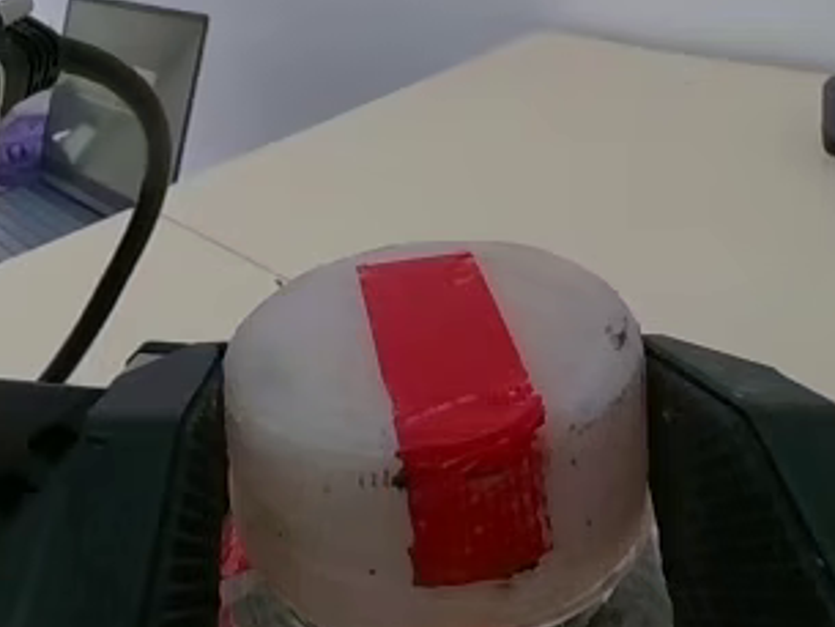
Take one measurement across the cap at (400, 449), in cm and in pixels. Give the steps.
Actual size: about 3.6 cm
Edges: (231, 457), (644, 438)
Size in the image = sqrt((644 - 231)^2 + (457 - 438)^2) = 413 px
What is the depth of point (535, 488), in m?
0.087
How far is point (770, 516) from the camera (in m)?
0.069
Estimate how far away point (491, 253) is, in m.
0.110
